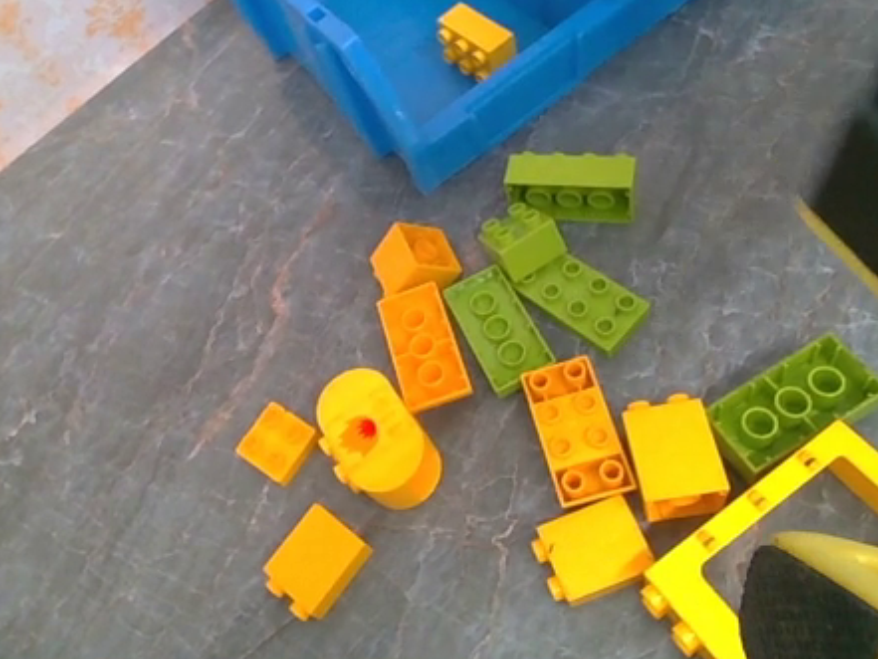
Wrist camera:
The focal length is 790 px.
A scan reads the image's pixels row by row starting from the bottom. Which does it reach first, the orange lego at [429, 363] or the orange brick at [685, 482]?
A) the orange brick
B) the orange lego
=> A)
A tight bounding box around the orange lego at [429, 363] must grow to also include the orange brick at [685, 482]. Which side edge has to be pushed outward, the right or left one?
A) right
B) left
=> A)
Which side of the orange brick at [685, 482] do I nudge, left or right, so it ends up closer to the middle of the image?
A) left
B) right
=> B)
